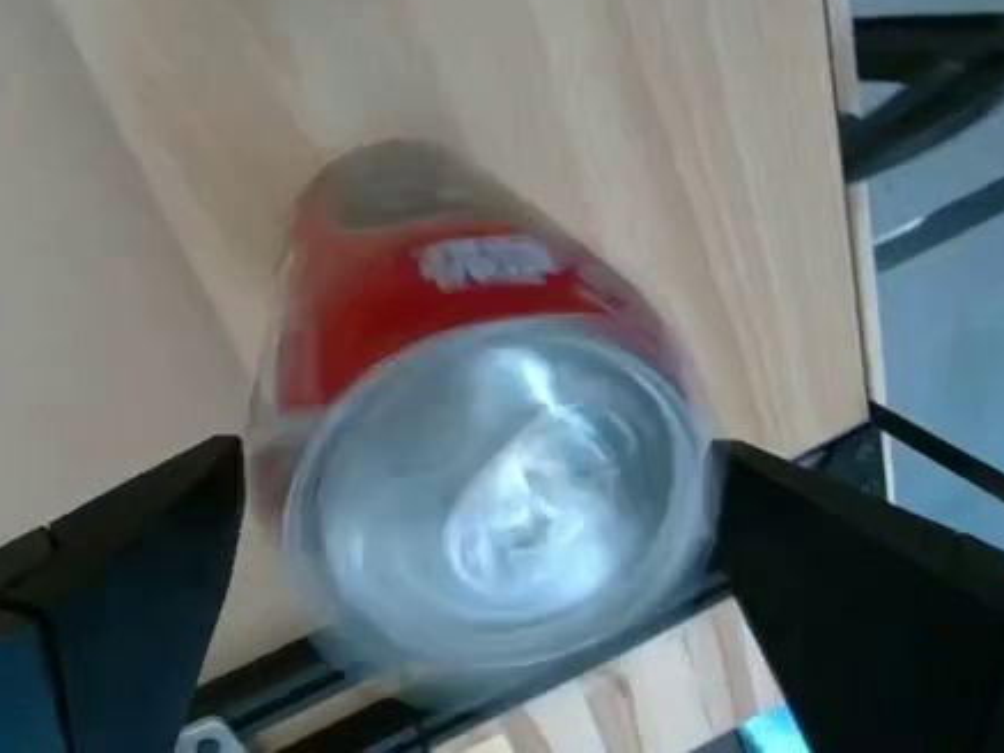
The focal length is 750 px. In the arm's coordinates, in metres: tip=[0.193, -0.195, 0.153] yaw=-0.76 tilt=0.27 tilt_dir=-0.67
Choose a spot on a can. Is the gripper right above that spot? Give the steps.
Can: pixel (483, 490)
Going straight down, the gripper lands at: (481, 469)
Error right in the image ≈ -0.002 m
Error up in the image ≈ 0.001 m
Image right, in the arm's axes = (cos(yaw), sin(yaw)) = (cos(-0.76), sin(-0.76)) = (0.725, -0.689)
Image up, in the arm's axes = (-sin(yaw), cos(yaw)) = (0.689, 0.725)
Move = error right × image right + error up × image up = -0.002 × (0.725, -0.689) + 0.001 × (0.689, 0.725) = (-0.001, 0.002) m
Goal = tip + move = (0.193, -0.195) + (-0.001, 0.002) = (0.192, -0.193) m
Length of the move = √((-0.001)² + 0.002²) = 0.002 m
Lined up (within 0.02 m)? 0.002 < 0.02, so yes
